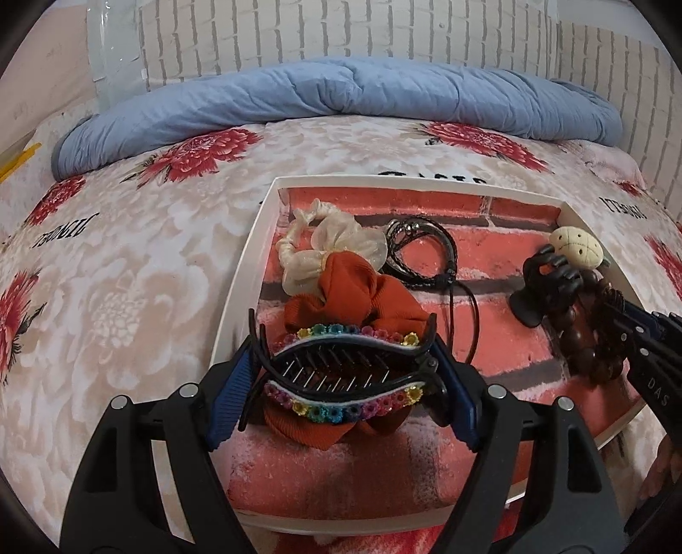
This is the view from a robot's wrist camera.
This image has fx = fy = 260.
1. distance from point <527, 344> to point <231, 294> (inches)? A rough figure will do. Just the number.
7
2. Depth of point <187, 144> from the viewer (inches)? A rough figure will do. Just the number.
18
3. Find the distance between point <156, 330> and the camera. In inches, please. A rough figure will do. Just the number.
6
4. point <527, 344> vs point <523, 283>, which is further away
point <523, 283>
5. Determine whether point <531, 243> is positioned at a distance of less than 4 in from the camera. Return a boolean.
false
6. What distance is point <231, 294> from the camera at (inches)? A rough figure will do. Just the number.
5
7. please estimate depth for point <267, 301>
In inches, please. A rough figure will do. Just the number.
6
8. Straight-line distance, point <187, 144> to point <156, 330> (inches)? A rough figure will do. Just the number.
19
